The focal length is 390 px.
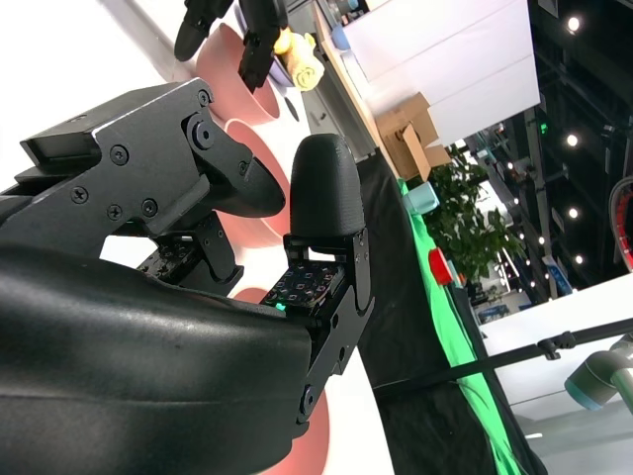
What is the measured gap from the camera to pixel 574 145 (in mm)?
3719

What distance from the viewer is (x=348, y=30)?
2.005 meters

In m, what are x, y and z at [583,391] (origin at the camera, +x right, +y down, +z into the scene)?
(0.746, 0.428, 1.090)

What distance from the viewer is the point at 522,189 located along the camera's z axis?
13.327ft

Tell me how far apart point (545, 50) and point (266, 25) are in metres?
4.191

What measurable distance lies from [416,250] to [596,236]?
151.91 inches

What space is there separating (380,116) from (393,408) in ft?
6.171

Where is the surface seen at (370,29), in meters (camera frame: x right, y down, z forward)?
(0.267, -1.100, 2.021)

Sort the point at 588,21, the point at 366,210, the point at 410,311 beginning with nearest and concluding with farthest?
the point at 410,311, the point at 366,210, the point at 588,21

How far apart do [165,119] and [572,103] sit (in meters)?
4.403

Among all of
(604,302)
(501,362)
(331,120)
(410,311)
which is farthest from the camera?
(331,120)

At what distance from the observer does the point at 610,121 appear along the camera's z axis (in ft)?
10.800

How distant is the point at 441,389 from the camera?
0.766 metres

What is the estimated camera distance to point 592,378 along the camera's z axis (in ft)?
3.474

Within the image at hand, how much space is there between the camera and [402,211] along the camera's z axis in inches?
42.42

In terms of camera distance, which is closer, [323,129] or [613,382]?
[613,382]

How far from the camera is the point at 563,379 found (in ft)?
5.048

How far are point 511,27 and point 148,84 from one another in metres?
2.353

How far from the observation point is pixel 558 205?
3.974 meters

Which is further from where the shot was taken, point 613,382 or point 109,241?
point 613,382

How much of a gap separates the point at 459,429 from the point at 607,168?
147.69 inches

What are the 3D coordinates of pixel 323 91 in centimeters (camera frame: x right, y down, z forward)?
(2.3, -73.1, 191.8)

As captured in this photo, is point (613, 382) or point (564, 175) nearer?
point (613, 382)
